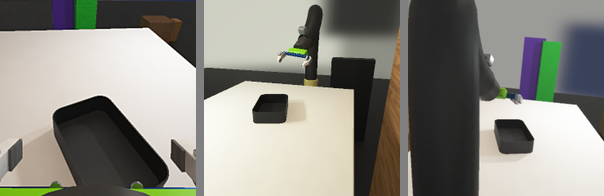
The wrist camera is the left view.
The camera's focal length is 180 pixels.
> How far is the tray beyond where the jaws currently end, along the gripper axis?
(A) 0.20 m (B) 0.09 m
(A) 0.20 m
> Is the tray positioned to the left or right of the gripper in this frame?
(A) left (B) right
(B) right
